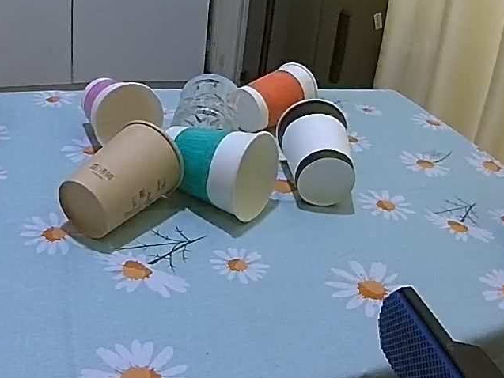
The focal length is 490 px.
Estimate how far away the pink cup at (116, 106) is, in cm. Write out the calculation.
Real span ≈ 7.3 cm
Edge pixels: (86, 117), (154, 93)
Span in the image = √((154 - 86)² + (117 - 93)²) = 72 px
Distance from the camera = focal length · real span / span in the image = 490 · 7.3 / 72 = 49.7 cm
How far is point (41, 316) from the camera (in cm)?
29.2
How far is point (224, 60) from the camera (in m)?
1.776
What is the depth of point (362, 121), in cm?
64.0
